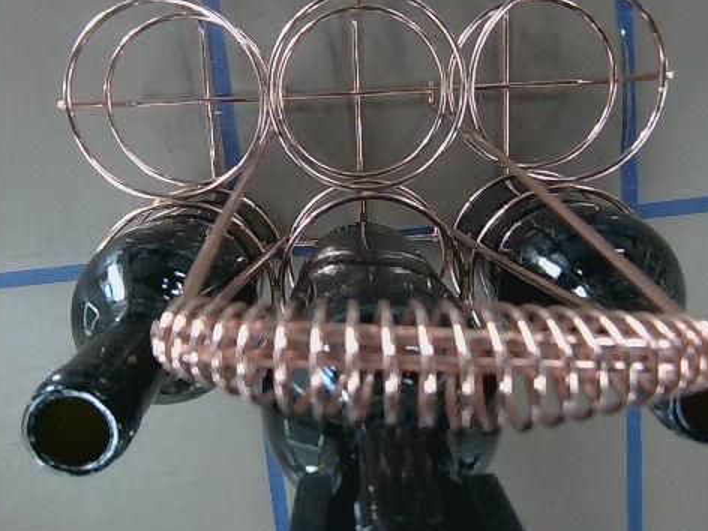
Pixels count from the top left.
- what depth is the spot at pixel 150,291 at
Answer in cm.
- 23.8 cm.
- How far away does the spot at pixel 27,200 sit from the point where this was shot (cm)?
- 42.1 cm.
- Judging from the image, how far is the spot at pixel 200,333 from the spot at pixel 27,200 (cm)?
- 32.8 cm.
- Does the camera see the spot at pixel 533,302 at a greater distance than the spot at pixel 365,161? Write 1 for yes and 0 for no.
- 0
- Would the spot at pixel 333,509 be more than 28 cm from the camera in this shot? Write 1 for yes and 0 for no.
- 0
- Tell me the distance from the camera to the spot at pixel 17,68. Answer in cm.
- 40.4 cm.
